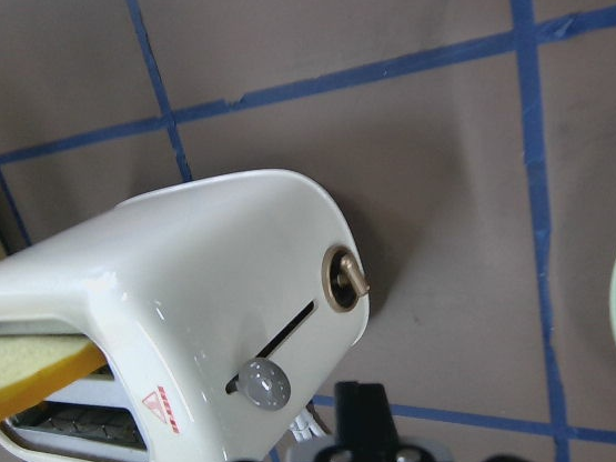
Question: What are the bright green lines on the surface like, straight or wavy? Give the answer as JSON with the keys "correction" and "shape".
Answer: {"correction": "The lines are blue, not green", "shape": "straight"}

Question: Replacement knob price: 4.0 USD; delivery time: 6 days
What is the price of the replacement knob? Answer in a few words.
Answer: 4.0 USD

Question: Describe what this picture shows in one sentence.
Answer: A white toaster with a yellow and orange slice sticking out of it stands on a flat surface, with part of a pale object at the right edge.

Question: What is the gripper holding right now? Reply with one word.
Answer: Nothing

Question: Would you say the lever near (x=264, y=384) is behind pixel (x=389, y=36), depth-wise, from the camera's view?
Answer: no

